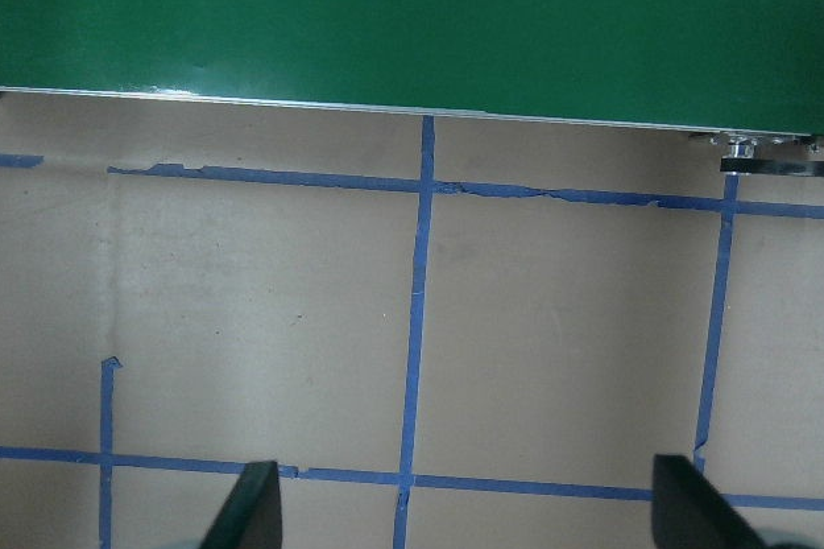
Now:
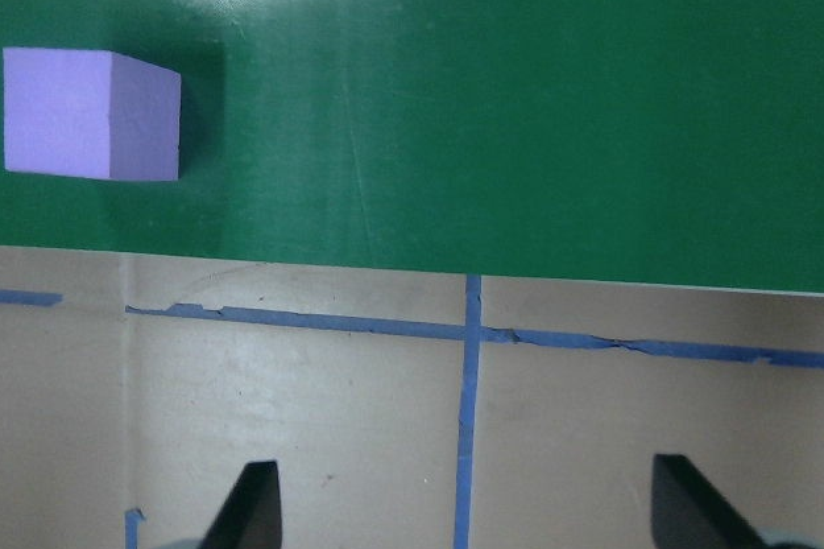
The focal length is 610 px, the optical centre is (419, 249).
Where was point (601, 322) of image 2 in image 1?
[531, 175]
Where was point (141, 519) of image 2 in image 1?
[118, 366]
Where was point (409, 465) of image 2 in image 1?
[370, 302]
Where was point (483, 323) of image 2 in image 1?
[435, 178]
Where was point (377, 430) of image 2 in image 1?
[343, 273]
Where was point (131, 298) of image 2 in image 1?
[112, 159]
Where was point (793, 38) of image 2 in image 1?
out of view
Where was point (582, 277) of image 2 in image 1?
[521, 113]
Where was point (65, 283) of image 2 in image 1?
[46, 144]
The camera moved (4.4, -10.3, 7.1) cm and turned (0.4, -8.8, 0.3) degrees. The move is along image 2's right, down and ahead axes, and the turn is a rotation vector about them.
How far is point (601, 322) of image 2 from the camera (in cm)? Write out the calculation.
In image 1: (531, 175)
Lens distortion: small
Corrected for the turn = (531, 175) rotated by (-0.4, 8.8, -0.3) degrees = (631, 175)
Shift in y = 175 - 322 = -147 px
Pixels from centre = 175 - 249 = -74 px
Depth = (focal length * move down - pixels from centre * move ahead) / shift = (610 * (-10.3) - (-74) * 7.1) / (-147) = (-6283 - (-525.4)) / (-147) = -5757.6 / (-147) = 39.2 cm
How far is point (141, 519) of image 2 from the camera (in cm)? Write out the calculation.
In image 1: (118, 366)
Lens distortion: small
Corrected for the turn = (118, 366) rotated by (-0.4, 8.8, -0.3) degrees = (227, 365)
Shift in y = 365 - 519 = -154 px
Pixels from centre = 365 - 249 = 116 px
Depth = (focal length * move down - pixels from centre * move ahead) / shift = (610 * (-10.3) - 116 * 7.1) / (-154) = (-6283 - 823.6) / (-154) = -7106.6 / (-154) = 46.1 cm
